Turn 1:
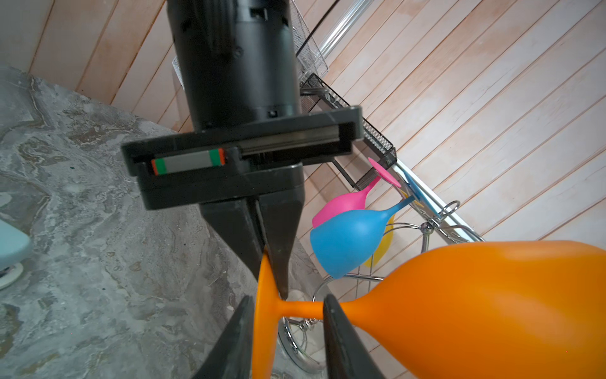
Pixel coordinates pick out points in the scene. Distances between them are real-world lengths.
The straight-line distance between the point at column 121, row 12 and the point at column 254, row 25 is 0.573 m.
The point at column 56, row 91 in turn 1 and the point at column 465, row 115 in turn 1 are 0.932 m apart.
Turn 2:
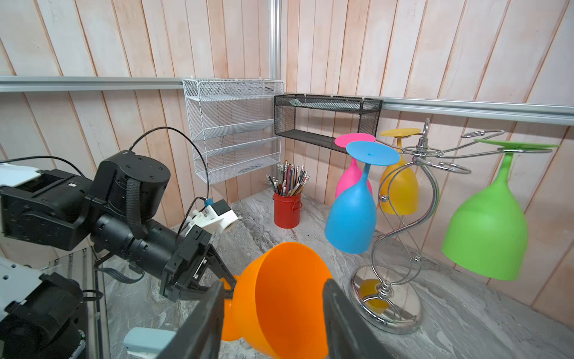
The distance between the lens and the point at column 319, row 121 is 0.771 m.
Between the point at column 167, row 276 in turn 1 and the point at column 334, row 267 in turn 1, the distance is 0.248 m.
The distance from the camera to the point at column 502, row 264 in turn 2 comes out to 0.261 m.
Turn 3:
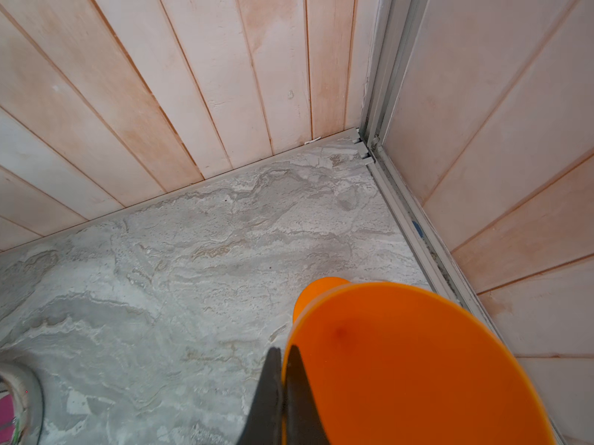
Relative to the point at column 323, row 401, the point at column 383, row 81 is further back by 0.200 m.
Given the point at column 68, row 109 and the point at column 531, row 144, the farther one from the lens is the point at column 68, row 109.
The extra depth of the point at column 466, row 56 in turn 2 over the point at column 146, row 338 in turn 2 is 0.103 m.
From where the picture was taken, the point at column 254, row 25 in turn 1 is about 0.082 m away.
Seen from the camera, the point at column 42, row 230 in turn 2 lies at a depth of 0.221 m.
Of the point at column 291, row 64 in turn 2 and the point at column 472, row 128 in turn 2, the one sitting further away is the point at column 291, row 64 in turn 2.
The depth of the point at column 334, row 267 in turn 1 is 0.314 m.
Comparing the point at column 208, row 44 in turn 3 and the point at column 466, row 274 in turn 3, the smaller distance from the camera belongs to the point at column 208, row 44 in turn 3.
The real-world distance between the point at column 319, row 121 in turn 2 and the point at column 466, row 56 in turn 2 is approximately 0.414 m.
